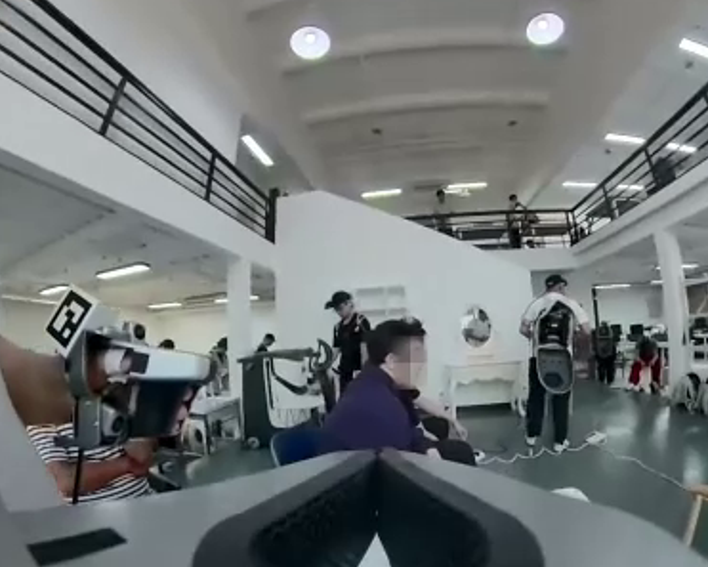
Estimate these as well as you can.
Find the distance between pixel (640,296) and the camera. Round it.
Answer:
Approximately 594 cm.
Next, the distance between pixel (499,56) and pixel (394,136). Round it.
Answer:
Approximately 300 cm.
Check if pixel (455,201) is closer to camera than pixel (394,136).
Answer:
No.
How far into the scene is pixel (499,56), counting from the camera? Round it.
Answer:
Approximately 439 cm.
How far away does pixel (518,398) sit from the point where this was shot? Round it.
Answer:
Approximately 335 cm.
